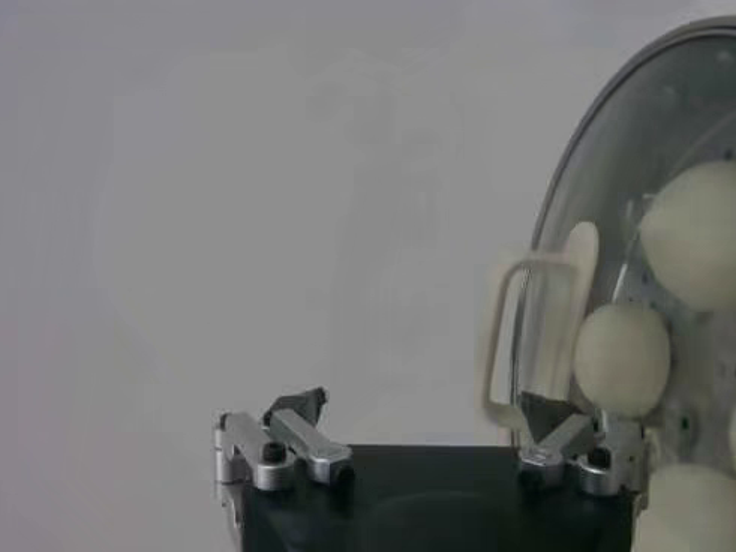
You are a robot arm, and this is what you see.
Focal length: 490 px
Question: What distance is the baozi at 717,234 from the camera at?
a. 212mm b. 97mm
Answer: a. 212mm

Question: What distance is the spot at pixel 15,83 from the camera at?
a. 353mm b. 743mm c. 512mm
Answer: c. 512mm

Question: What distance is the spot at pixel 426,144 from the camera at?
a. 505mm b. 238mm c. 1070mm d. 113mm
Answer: a. 505mm

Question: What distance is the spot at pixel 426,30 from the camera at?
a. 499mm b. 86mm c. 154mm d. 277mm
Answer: a. 499mm

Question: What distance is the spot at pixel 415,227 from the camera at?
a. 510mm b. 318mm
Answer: a. 510mm

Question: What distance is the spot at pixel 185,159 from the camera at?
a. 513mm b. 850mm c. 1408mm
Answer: a. 513mm

